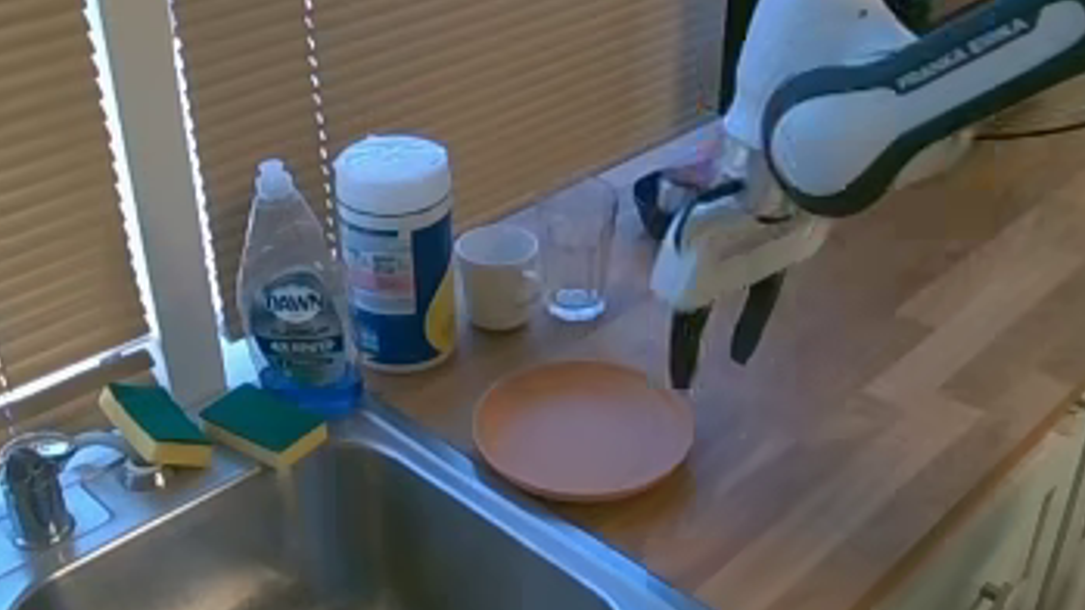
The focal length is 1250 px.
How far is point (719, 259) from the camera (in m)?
0.956
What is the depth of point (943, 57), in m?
0.752
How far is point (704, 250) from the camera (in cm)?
93.2
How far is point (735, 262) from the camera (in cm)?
97.5
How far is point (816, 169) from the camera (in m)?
0.807
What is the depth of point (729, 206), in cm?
95.4
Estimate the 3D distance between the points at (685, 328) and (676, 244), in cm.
9.7
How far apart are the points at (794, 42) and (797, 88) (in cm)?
8.9
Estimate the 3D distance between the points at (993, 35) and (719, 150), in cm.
26.4
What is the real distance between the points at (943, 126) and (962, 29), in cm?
5.8
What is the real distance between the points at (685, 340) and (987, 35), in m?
0.363
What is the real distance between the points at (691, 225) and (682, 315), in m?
0.100
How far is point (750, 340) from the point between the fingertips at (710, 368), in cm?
4.6
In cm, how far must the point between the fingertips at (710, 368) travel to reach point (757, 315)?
6.1
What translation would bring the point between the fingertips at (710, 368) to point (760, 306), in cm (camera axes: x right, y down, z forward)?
4.2, -5.3, -0.4
